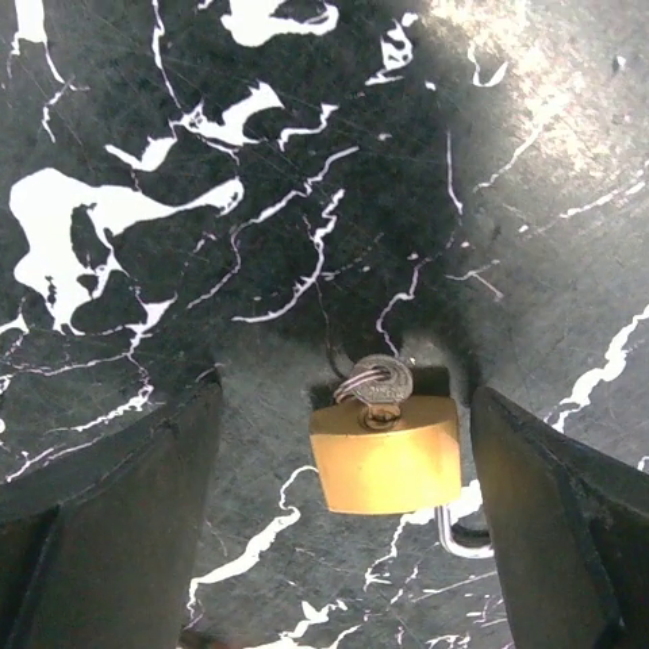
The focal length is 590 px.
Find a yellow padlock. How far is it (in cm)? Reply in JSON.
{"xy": [388, 465], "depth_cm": 14.2}
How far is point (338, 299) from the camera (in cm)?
13.5
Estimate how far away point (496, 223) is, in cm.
12.6
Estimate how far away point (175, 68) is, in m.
0.11
